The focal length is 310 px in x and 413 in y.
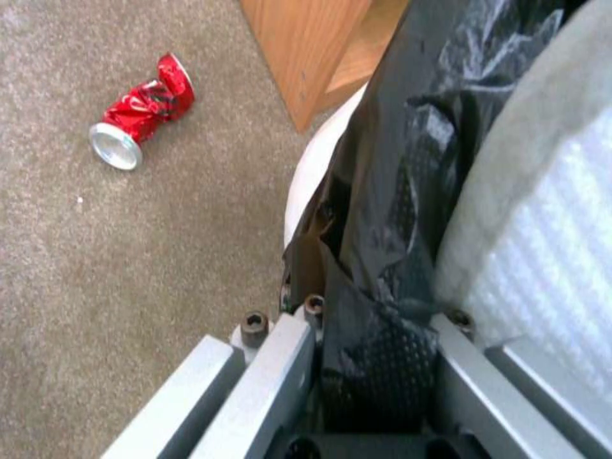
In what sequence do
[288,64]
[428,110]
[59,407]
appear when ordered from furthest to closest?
[288,64], [59,407], [428,110]

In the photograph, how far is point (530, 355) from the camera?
0.080 m

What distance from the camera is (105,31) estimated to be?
0.393m

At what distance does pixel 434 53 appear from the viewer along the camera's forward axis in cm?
7.7

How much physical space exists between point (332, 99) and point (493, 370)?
418 millimetres

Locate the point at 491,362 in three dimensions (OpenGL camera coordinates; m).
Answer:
(0.052, -0.028, -0.085)

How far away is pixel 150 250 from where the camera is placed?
1.161 feet

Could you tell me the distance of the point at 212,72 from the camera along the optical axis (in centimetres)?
43.7

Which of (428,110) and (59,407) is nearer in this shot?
(428,110)

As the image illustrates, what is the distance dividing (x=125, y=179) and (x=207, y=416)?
1.156 ft

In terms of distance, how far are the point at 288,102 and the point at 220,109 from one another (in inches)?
3.86

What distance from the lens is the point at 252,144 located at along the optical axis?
17.10 inches

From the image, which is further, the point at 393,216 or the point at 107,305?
the point at 107,305

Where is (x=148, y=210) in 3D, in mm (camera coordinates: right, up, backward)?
(-182, 17, -363)

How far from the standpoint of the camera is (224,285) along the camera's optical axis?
376 mm

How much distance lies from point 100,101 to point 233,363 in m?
0.392

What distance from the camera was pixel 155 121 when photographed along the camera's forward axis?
368 millimetres

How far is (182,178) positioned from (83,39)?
0.176 meters

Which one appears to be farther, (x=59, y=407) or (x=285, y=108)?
(x=285, y=108)

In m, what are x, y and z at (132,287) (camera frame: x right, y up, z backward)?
(-0.188, -0.047, -0.338)

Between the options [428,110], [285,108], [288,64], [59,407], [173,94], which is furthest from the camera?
[285,108]

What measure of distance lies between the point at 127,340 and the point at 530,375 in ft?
1.157

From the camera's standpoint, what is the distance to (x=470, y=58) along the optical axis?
0.251 ft
